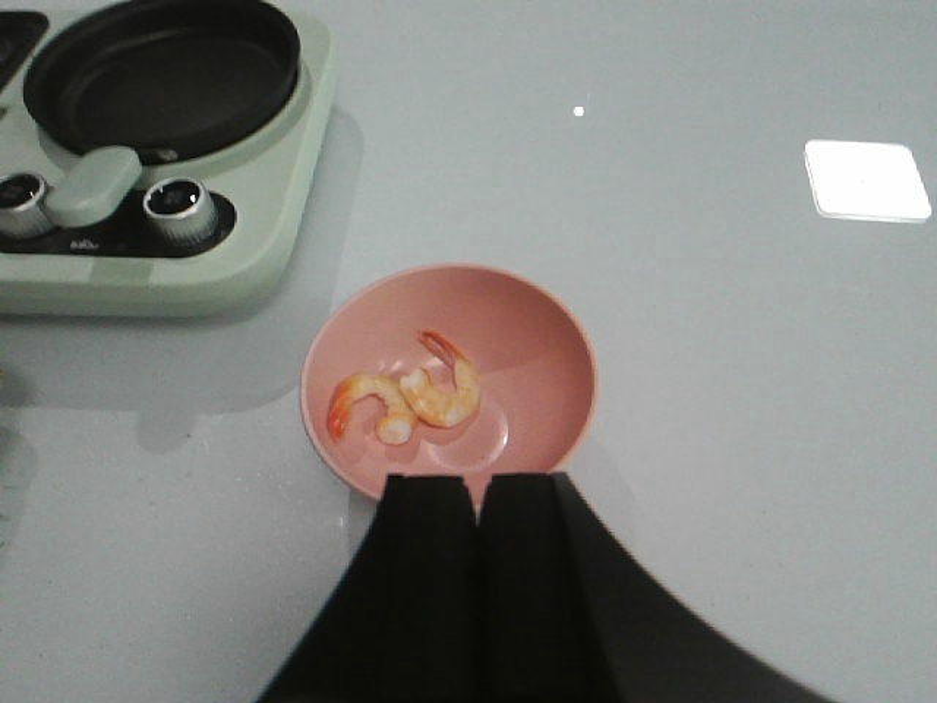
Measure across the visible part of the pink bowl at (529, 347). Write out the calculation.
Real size ≈ 13.2 cm
Opposite edges: (302, 372), (594, 393)
Size in the image = √((594 - 302)² + (393 - 372)²) = 293 px
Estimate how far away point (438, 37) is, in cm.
59.2
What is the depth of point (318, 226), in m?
0.467
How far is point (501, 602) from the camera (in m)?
0.086
